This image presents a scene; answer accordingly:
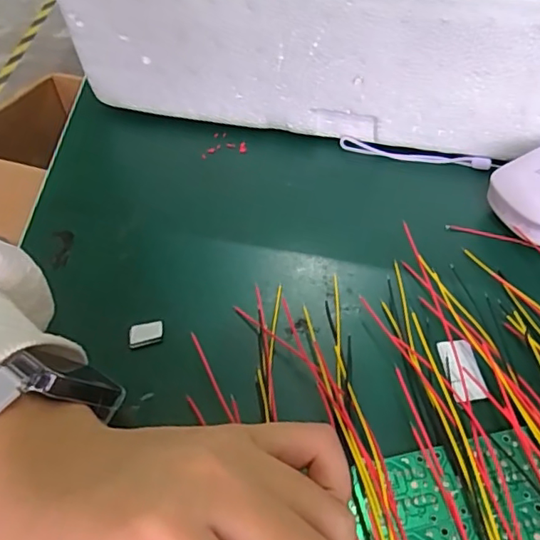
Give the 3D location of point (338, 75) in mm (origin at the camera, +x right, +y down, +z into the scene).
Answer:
(43, -120, 317)

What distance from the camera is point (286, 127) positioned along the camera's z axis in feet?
1.202

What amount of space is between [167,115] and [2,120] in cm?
112.7

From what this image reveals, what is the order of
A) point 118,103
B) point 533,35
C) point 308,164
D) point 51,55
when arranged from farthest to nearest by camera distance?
point 51,55 > point 118,103 > point 308,164 > point 533,35

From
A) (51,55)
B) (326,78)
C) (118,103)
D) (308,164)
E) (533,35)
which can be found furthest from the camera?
(51,55)

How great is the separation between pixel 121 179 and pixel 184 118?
2.61 inches

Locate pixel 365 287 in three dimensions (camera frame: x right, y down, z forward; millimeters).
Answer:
(51, 7, 278)

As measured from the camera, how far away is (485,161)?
32.5cm

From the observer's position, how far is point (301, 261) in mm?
298

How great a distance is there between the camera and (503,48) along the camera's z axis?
0.880 feet

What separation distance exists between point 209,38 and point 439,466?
0.270 m

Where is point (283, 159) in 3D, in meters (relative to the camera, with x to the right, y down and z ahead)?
(0.011, -0.078, 0.368)

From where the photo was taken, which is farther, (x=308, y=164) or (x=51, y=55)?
(x=51, y=55)

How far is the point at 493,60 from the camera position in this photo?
10.84 inches

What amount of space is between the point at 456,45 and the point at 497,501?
0.223 metres

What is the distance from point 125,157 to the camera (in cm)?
38.9

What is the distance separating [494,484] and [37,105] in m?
1.392

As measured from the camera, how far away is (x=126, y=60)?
1.209 ft

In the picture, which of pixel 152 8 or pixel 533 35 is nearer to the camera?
pixel 533 35

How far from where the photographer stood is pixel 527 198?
0.884ft

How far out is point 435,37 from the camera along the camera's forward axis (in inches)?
10.90

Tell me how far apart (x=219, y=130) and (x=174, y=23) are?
0.079 m

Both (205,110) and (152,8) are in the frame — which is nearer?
(152,8)
